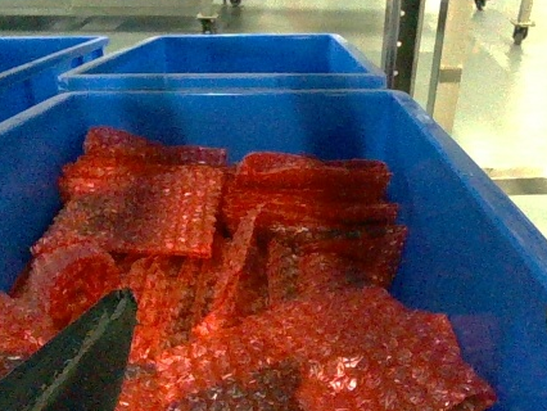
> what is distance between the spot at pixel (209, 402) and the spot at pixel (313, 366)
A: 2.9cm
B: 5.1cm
B
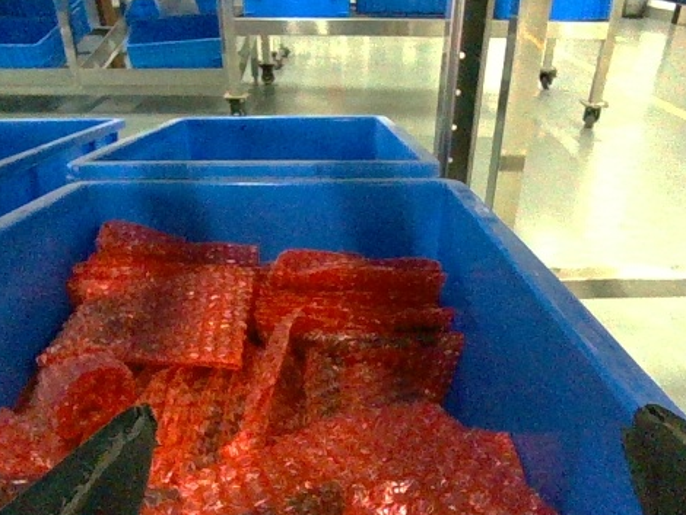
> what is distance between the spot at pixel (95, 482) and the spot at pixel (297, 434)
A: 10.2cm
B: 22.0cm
B
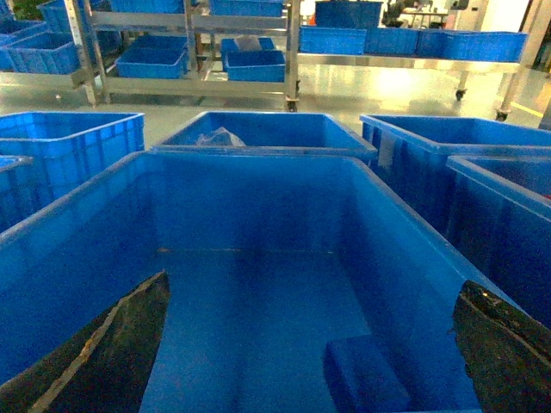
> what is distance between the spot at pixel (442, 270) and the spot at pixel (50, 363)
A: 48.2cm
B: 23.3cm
B
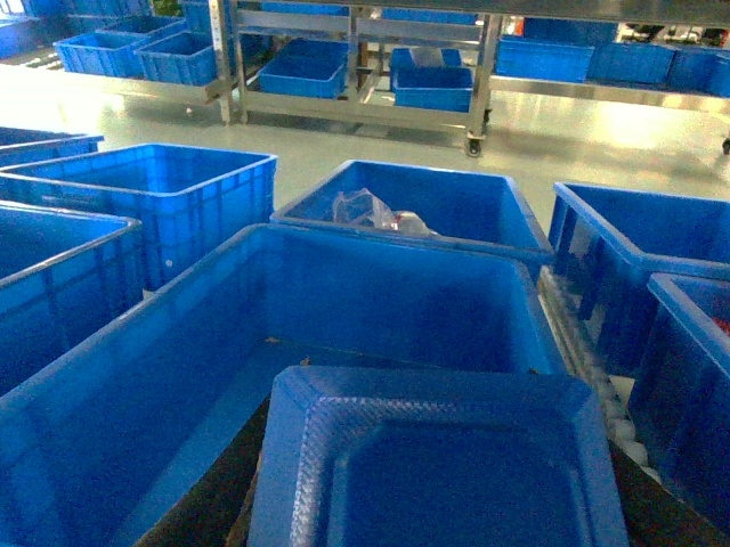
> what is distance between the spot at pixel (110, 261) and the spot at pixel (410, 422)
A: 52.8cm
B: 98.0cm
A
